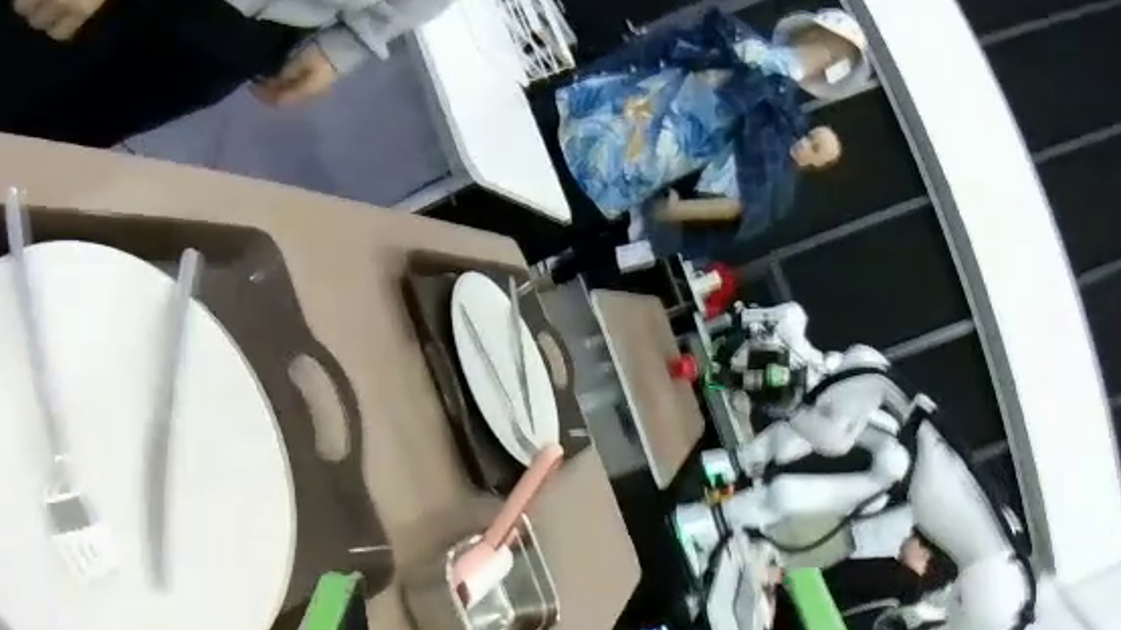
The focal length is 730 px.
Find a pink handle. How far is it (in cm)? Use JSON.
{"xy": [548, 459], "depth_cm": 61.0}
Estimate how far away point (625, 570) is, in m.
1.11
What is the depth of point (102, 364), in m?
0.36
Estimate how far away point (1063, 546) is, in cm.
374.7
